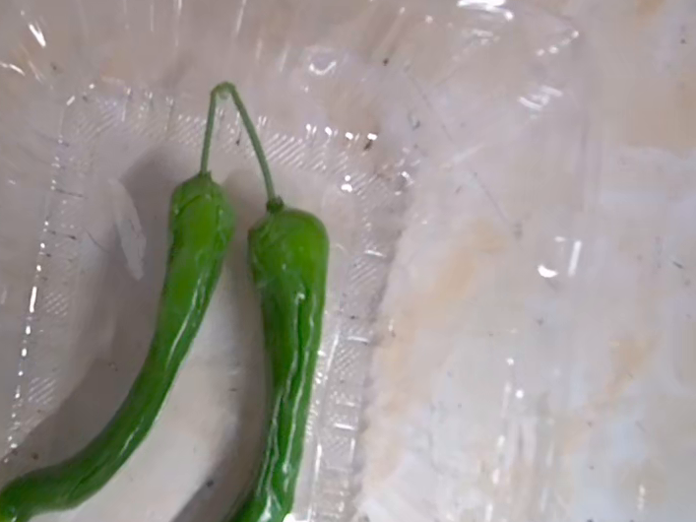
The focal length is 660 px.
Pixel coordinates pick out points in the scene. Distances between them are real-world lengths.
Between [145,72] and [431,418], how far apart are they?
12.0 cm

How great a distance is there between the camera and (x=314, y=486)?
18.6cm

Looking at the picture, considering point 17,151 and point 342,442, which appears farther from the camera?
point 342,442

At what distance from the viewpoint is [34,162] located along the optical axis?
0.167m

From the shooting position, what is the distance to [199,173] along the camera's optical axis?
0.173 m

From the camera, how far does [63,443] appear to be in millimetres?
165

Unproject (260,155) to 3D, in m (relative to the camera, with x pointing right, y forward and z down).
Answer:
(-0.026, 0.186, -0.027)

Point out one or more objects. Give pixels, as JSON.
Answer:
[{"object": "open clear clamshell container", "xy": [477, 69]}]

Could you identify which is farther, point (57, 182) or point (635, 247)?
point (635, 247)

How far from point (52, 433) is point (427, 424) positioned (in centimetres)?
10.5

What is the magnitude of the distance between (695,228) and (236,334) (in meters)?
0.133

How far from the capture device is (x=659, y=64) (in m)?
0.222

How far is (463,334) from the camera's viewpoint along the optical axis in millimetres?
201

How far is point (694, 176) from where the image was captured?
0.223 m

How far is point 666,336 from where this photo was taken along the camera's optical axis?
0.218 m

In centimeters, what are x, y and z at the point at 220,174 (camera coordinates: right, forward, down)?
(-3.6, 18.2, -2.2)

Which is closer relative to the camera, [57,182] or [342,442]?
[57,182]

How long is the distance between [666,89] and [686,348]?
0.226ft
